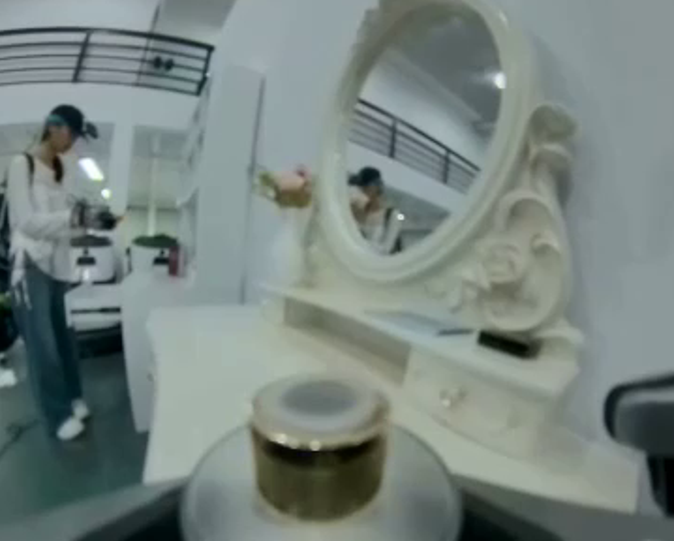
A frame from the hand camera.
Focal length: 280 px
the small bottle at pixel (316, 494) vs point (158, 288) farther: Point (158, 288)
lens-to-point (239, 102) distance: 1.325 meters
estimated depth of point (147, 410): 1.121 meters
distance point (239, 102) to point (158, 288): 0.999 meters
proximity winner point (406, 290) vs point (534, 132): Point (534, 132)
Distance (point (147, 410), the small bottle at pixel (316, 494)): 1.560 meters
